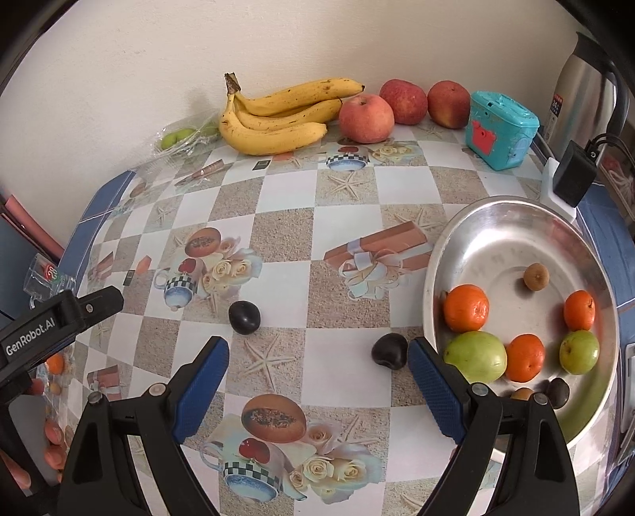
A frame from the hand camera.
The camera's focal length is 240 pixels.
Operator: Which object, the point at 187,345 or the point at 407,470, has more distance to the camera?
Robot: the point at 187,345
Operator: What's the camera's distance to the point at 141,181 (millimeters)?
Robot: around 392 millimetres
Operator: What is the distance between the camera and the point at 319,318 (millimeters)?
Robot: around 192 millimetres
Operator: How much farther than the point at 497,245 is the point at 380,108 from the camera (millimeters)?
Robot: around 54 millimetres
